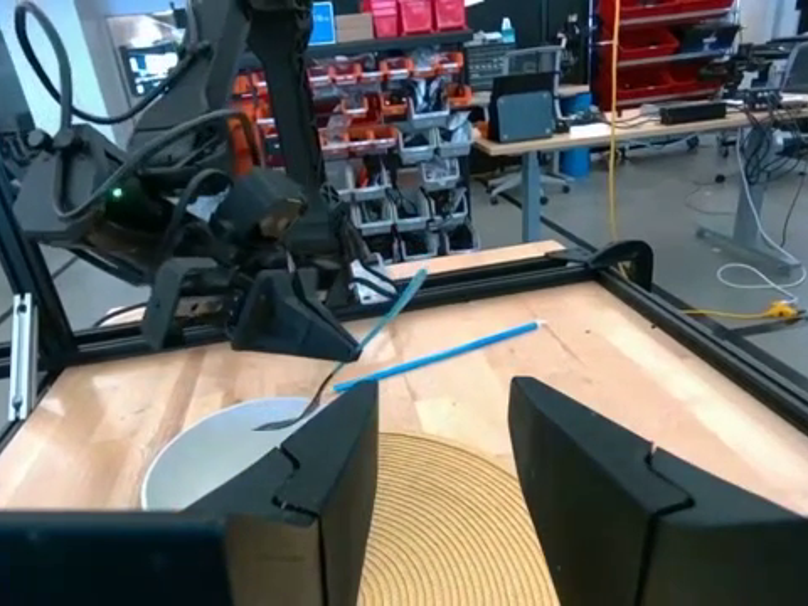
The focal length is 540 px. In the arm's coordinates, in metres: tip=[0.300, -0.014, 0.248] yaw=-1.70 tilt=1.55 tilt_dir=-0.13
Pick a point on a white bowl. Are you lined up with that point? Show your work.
White bowl: at (212, 451)
Where the gripper would land if lowered straight down: below the picture
Gap right in the picture ≈ -0.177 m
Gap up in the picture ≈ 0.260 m
Picture right, in the arm's axes = (cos(yaw), sin(yaw)) = (cos(-1.70), sin(-1.70)) = (-0.129, -0.992)
Picture up, in the arm's axes = (-sin(yaw), cos(yaw)) = (0.992, -0.129)
Move = gap right · picture right + gap up · picture up = -0.177 · (-0.129, -0.992) + 0.260 · (0.992, -0.129) = (0.281, 0.142) m
Target = tip + move = (0.300, -0.014) + (0.281, 0.142) = (0.581, 0.128) m
Length of the move = √(0.281² + 0.142²) = 0.315 m
Lined up (within 0.02 m)? 0.315 ≥ 0.02, so no
